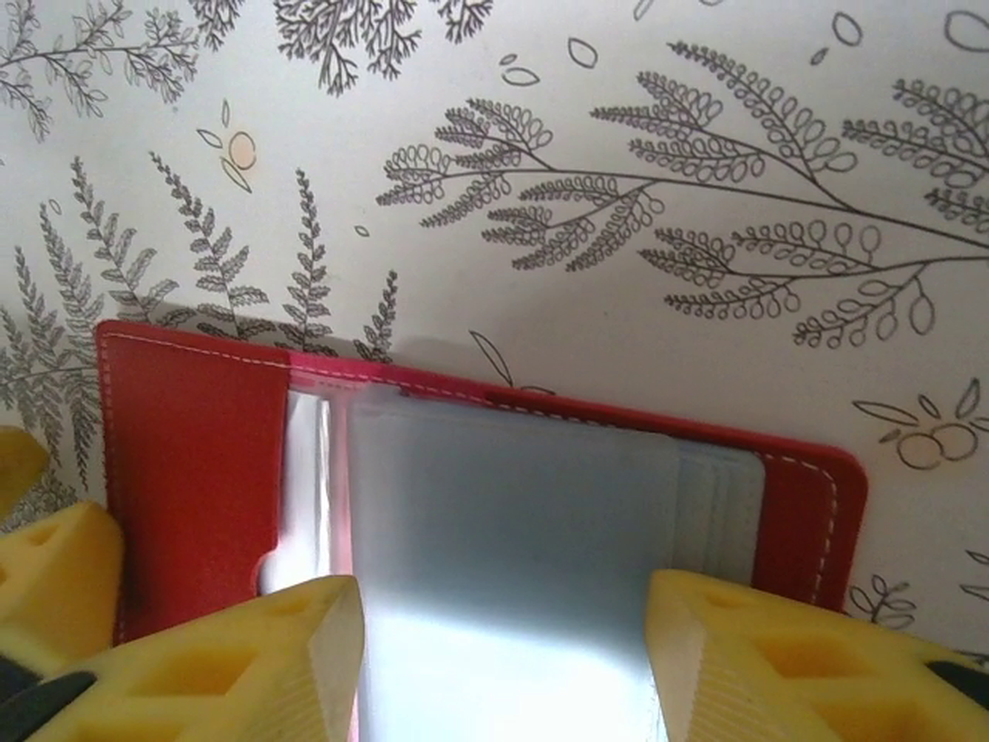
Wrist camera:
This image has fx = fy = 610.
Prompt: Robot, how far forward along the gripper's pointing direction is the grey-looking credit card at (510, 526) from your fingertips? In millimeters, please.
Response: Looks like 9 mm.

